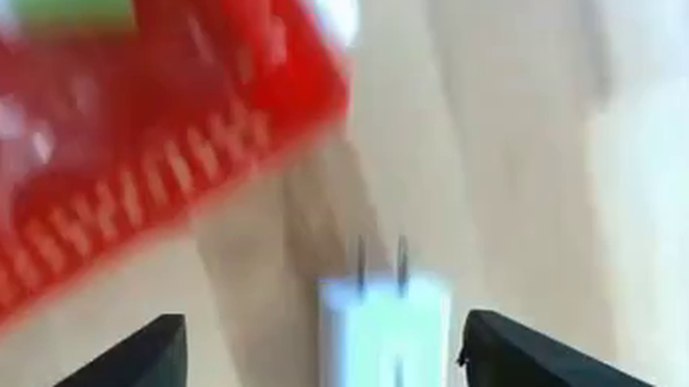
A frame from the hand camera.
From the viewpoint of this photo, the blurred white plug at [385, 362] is 7.8 in away.
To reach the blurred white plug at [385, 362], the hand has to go right.
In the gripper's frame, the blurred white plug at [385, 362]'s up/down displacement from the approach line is 1.9 in down.
